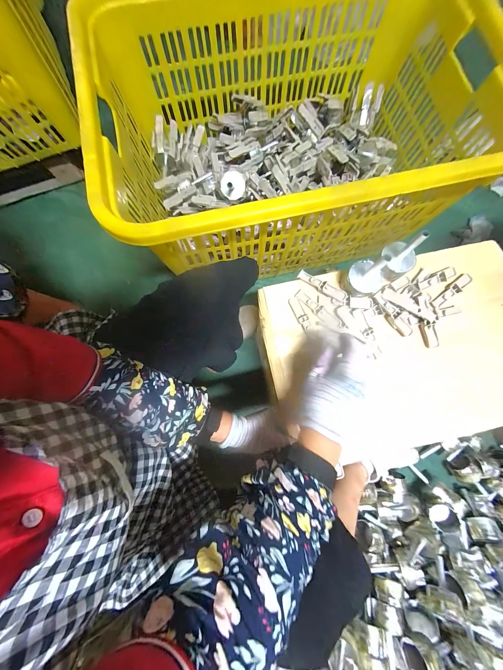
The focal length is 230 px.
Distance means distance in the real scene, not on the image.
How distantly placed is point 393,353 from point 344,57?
87.7 cm

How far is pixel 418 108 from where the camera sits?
62.0cm

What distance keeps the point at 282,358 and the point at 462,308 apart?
363 mm

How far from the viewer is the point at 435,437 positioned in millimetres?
399

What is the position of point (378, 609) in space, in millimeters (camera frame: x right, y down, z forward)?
(282, 611, 501)

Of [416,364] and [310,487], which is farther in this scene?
[416,364]

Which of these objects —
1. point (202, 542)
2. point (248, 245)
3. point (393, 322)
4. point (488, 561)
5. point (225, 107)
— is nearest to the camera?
point (202, 542)

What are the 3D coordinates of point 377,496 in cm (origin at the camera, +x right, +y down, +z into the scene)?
(33.1, 42.5, 59.3)

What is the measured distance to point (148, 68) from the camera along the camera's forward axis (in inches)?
21.13

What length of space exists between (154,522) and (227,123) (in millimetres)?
947

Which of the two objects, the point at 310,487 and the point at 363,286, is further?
the point at 363,286

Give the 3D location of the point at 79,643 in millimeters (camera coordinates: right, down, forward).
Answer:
(-126, 226, 165)

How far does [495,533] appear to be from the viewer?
0.528 m

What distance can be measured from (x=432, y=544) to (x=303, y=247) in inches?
29.89

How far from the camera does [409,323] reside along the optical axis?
0.421 metres

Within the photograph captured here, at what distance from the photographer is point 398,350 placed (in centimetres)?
42.5

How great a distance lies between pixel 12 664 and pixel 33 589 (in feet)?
0.115

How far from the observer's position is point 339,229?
1.666ft

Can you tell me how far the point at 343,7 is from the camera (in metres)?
0.560

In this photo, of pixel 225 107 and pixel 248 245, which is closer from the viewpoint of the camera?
pixel 248 245

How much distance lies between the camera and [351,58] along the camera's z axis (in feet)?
2.174

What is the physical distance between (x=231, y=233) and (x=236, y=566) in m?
0.470

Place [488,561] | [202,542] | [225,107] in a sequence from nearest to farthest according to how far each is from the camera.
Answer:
[202,542]
[488,561]
[225,107]
